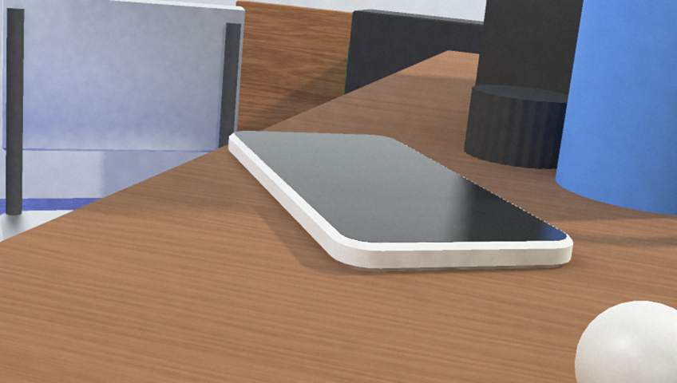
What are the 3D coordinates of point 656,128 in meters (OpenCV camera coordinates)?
(0.119, -0.023, 0.338)

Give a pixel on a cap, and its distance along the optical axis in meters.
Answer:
(516, 125), 0.401 meters

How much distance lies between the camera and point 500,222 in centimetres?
27.7

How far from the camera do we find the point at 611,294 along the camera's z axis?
24.7cm

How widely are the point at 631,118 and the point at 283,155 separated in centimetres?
13.2

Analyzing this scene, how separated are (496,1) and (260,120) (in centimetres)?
237.8

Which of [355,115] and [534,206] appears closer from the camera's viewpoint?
[534,206]

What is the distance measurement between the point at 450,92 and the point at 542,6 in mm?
158

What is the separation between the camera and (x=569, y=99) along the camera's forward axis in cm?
37.3

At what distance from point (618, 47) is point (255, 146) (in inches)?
5.65

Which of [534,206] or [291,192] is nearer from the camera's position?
[291,192]

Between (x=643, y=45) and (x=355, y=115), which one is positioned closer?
(x=643, y=45)

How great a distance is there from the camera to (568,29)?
47.7 centimetres

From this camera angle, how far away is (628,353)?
0.16 m

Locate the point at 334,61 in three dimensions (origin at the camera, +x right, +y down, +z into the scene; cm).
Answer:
(-1.3, -40.0, 276.7)

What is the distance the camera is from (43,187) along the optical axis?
131.98 inches

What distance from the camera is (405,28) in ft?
7.11

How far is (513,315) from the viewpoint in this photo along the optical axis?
0.22 m
